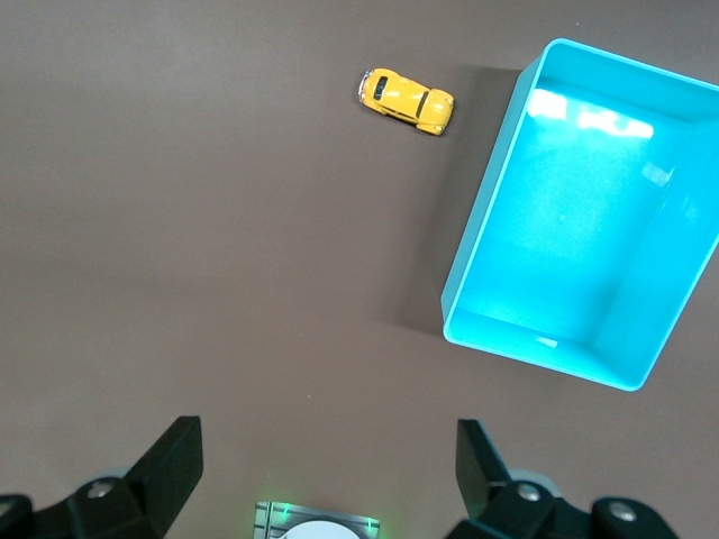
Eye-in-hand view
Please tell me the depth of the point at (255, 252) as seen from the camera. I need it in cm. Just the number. 57.2
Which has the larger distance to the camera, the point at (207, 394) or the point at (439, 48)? point at (207, 394)
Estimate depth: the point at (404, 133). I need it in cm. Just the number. 53.0
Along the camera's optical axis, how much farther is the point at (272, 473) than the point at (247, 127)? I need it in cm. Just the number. 13.0
